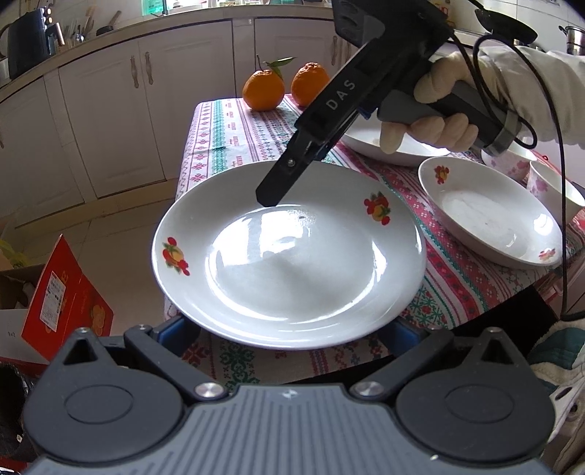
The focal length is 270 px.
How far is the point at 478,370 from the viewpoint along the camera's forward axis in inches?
2.24

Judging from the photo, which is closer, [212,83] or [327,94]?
[327,94]

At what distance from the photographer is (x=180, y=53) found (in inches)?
31.51

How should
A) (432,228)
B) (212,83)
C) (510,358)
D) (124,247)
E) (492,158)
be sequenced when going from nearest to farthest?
(510,358), (432,228), (492,158), (212,83), (124,247)

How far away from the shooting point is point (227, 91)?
0.98 metres

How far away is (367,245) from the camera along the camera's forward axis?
19.9 centimetres

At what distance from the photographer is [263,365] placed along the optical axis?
13.9 cm

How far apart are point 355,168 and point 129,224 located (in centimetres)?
115.3

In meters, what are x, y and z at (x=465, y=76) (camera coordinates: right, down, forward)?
(0.135, -0.129, 0.146)

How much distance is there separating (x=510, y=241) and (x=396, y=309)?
199 mm

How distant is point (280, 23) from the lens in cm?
82.5

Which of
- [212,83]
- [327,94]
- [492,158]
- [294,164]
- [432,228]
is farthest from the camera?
[212,83]

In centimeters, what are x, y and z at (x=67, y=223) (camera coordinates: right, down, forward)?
(-116.9, -11.6, 107.7)

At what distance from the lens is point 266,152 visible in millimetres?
331

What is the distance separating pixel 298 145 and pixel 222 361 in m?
0.13

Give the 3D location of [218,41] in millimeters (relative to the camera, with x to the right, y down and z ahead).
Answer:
(-277, -795, 816)

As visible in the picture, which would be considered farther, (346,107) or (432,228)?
(432,228)

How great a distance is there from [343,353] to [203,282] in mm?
99

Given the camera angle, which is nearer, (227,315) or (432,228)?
(227,315)

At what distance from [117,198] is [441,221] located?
1.34 meters

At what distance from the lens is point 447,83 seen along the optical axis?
0.15 metres

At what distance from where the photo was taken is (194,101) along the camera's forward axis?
96.2 centimetres

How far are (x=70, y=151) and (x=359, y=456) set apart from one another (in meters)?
1.38
